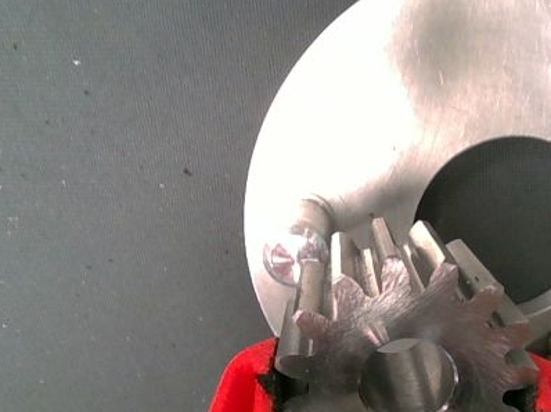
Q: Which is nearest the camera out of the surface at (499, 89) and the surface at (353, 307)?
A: The surface at (353, 307)
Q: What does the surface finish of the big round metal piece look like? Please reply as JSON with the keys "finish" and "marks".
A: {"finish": "shiny, bright metal", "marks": "fine scratches and a duller smudge"}
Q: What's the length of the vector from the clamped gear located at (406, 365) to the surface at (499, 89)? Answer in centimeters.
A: Roughly 6.9 centimetres
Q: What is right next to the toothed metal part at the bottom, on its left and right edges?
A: Red pieces, likely gripper fingers
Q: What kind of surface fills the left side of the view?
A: It's a dark grey, finely textured surface with a few small specks on it.
